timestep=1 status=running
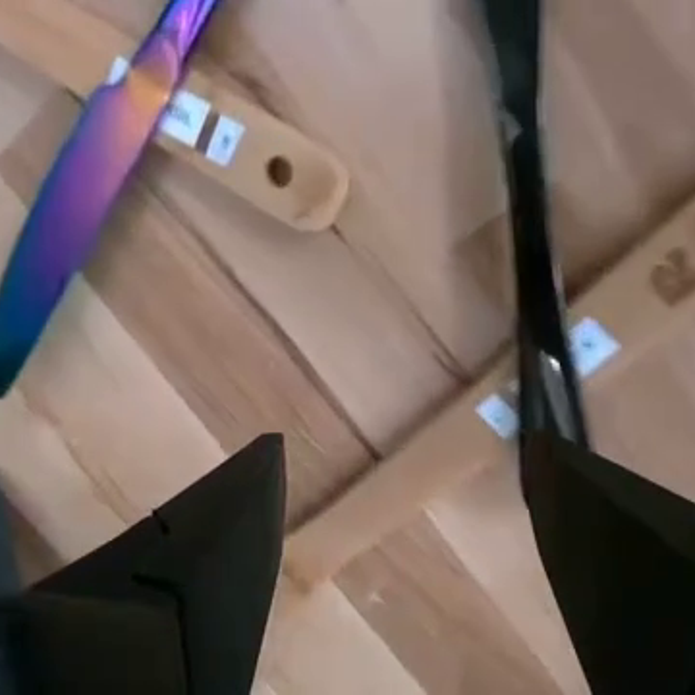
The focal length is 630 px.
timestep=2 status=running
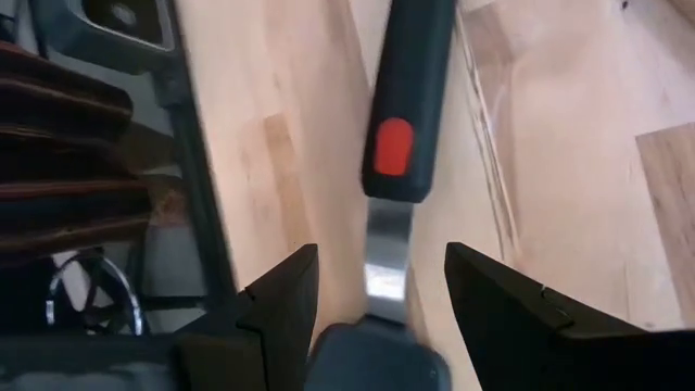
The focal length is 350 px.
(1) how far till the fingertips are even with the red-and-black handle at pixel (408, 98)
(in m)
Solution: 0.027 meters
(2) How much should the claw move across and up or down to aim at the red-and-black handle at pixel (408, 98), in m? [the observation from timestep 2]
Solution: right by 0.008 meters, then up by 0.045 meters
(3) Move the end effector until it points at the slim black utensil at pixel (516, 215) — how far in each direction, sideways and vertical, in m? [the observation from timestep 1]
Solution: right by 0.032 meters, then up by 0.031 meters
